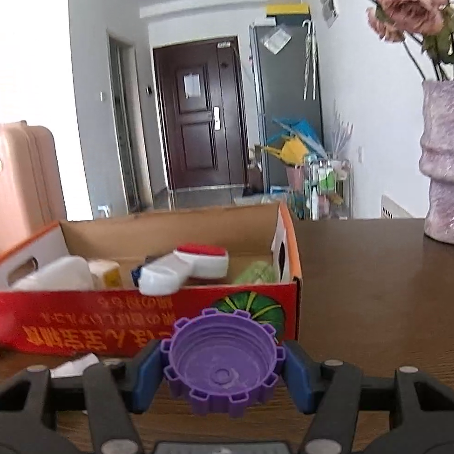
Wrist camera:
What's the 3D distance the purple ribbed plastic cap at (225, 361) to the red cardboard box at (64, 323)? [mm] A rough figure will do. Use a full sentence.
The straight-line distance between the purple ribbed plastic cap at (225, 361) and the red cardboard box at (64, 323) is 186 mm.
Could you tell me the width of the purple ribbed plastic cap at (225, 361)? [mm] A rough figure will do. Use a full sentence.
The physical width of the purple ribbed plastic cap at (225, 361) comes out to 43 mm.
